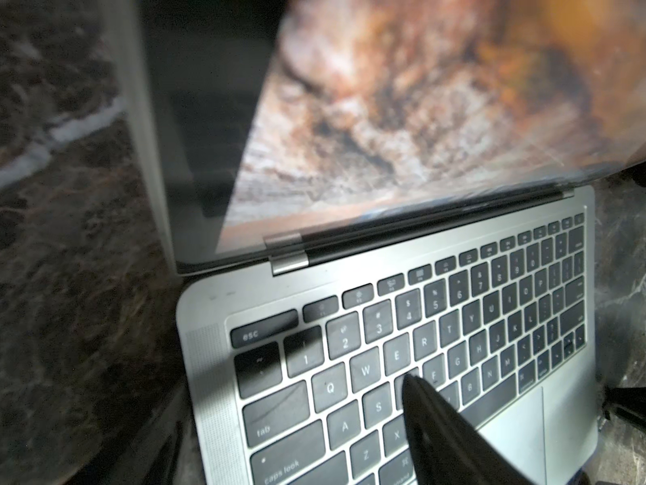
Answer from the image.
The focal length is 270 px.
Query: Please compare point (103, 310) and point (466, 405) and say which is nearer to the camera.
Result: Point (103, 310)
Query: am i right that point (110, 242) is further from camera than point (550, 388)
Reply YES or NO.
Result: NO
Query: Work out how far point (233, 353) is from the camera's viewpoint. (Unit: mm) Say it as you would aloud.
Result: Ninety-six millimetres
Query: What's the distance to point (223, 351) from the camera position? (Unit: mm) Say it as you would aloud.
Result: Ninety-four millimetres
Query: Determine whether point (532, 300) is positioned at a distance of less than 87 millimetres from the camera. Reply YES or NO.
Result: NO
Query: how far between point (103, 310) and point (110, 242)
(Unit: mm) Say it as you would aloud.
Result: Twenty millimetres
Query: Length of the straight line joining point (223, 351) and point (532, 300)? (Unit: mm) Say it as you would aloud.
Result: Two hundred three millimetres
